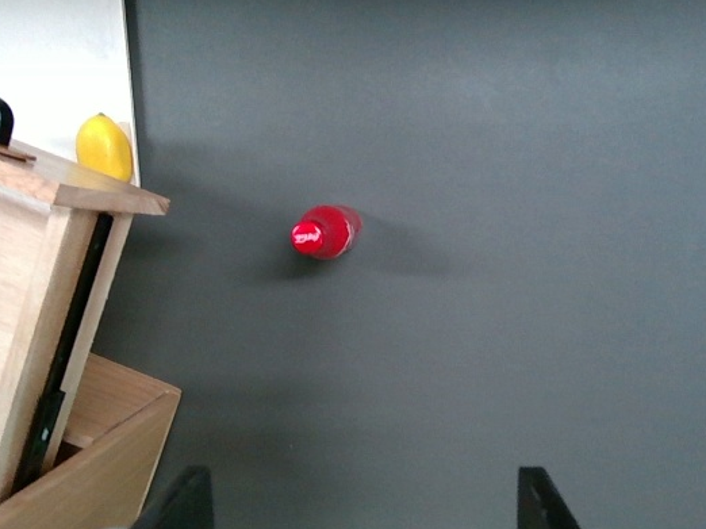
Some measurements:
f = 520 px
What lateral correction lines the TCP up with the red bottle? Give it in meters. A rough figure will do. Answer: left 0.05
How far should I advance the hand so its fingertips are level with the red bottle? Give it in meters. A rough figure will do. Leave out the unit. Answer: 0.30
